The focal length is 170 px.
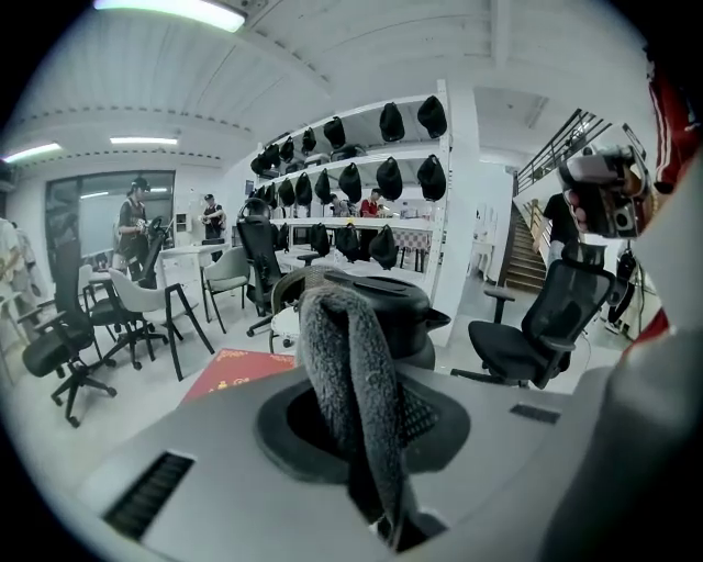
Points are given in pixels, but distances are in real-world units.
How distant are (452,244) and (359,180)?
868 mm

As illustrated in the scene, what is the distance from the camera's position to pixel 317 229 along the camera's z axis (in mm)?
1180

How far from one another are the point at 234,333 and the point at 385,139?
202.0cm

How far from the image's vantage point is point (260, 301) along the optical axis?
118.1 centimetres

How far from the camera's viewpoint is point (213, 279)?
3.821ft

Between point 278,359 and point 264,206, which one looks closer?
point 278,359

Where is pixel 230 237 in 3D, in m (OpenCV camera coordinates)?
(-3.343, -1.111, 3.755)

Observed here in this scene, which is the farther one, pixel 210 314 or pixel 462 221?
pixel 210 314

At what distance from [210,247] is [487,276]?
451.9 centimetres

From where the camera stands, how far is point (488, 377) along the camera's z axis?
0.847 metres

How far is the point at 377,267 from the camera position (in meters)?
1.540

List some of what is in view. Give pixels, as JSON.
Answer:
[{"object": "kettle", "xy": [401, 312]}, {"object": "cloth", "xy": [343, 352]}]

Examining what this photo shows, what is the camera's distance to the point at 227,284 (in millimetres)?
1317

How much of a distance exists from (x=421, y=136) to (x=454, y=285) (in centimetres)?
136.4

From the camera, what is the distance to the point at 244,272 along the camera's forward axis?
1316 millimetres

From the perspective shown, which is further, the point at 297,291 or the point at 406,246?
the point at 406,246

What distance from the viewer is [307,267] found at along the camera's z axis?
1224mm

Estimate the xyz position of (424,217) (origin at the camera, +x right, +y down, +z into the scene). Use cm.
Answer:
(55.0, -48.4, 120.9)
